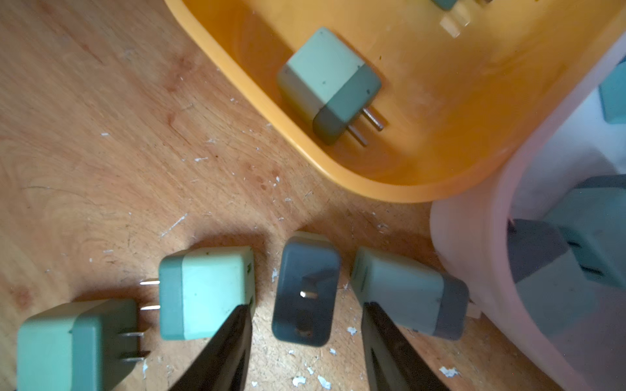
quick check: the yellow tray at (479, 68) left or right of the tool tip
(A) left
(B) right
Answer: B
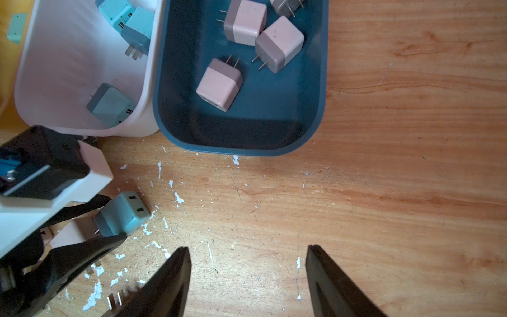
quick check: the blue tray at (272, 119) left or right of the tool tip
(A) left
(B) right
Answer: B
